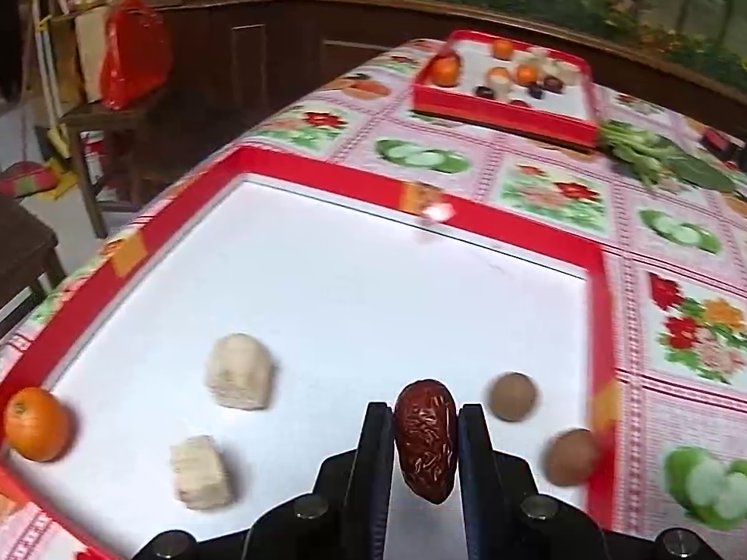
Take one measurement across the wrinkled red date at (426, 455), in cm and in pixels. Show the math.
True size ~ 3.3 cm
Opposite edges: (423, 379), (429, 501)
Size in pixels = sqrt((429 - 423)**2 + (501 - 379)**2) = 122 px
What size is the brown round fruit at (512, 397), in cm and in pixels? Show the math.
True size ~ 1.9 cm
Opposite edges: (509, 421), (516, 372)
Size in pixels = sqrt((516 - 509)**2 + (421 - 372)**2) = 49 px
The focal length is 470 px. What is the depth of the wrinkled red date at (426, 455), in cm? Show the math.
Distance = focal length * true size / size in pixels = 470 * 3.3 / 122 = 12.7 cm
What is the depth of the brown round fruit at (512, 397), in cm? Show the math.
Distance = focal length * true size / size in pixels = 470 * 1.9 / 49 = 18.2 cm
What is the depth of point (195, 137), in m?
0.922
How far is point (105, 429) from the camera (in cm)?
14.7
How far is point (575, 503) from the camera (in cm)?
15.4
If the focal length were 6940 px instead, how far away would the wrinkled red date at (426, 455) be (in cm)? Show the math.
Distance = focal length * true size / size in pixels = 6940 * 3.3 / 122 = 187.7 cm
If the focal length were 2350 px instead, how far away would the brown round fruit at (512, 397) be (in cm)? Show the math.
Distance = focal length * true size / size in pixels = 2350 * 1.9 / 49 = 91.1 cm
